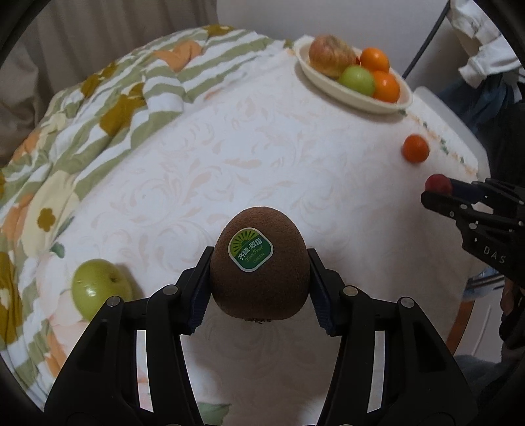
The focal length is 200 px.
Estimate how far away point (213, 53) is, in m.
0.62
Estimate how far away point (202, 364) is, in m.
0.11
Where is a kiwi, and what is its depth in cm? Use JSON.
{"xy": [259, 265], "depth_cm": 8.2}
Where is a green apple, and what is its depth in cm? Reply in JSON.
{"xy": [98, 288], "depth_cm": 9.4}
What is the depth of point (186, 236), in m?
0.16
